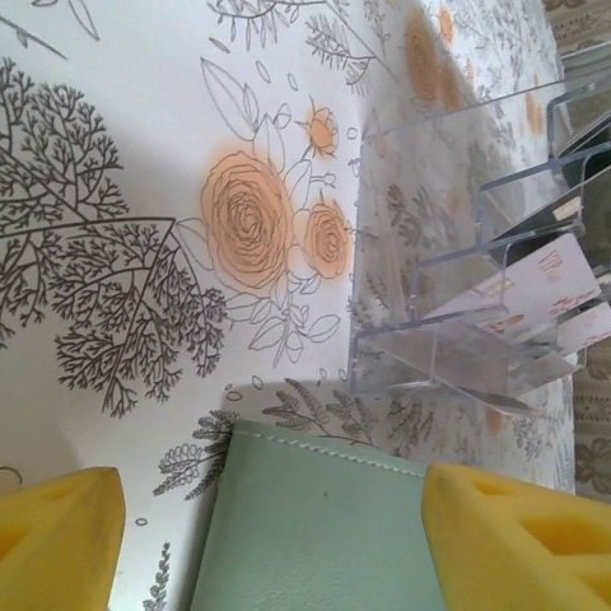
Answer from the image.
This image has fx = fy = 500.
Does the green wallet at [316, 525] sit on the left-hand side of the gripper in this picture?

no

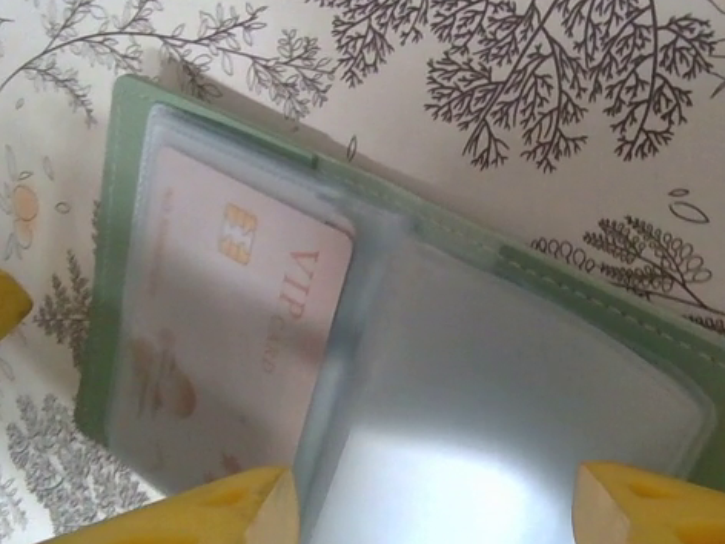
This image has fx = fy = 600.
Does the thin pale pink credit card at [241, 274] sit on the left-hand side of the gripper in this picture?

yes

